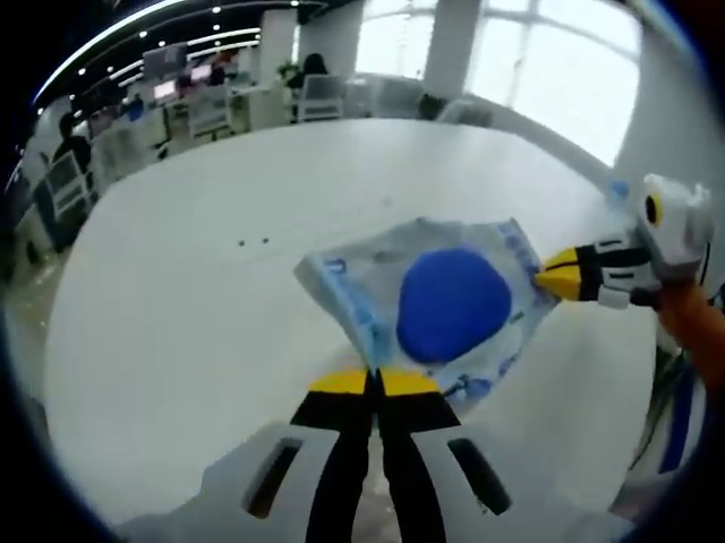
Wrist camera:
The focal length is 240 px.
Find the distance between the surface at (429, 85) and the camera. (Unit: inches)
91.8

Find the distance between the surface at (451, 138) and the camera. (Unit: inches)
31.0

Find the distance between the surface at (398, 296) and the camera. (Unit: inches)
5.7

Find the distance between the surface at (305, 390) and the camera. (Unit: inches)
6.8

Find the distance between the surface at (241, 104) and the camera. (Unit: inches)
79.7

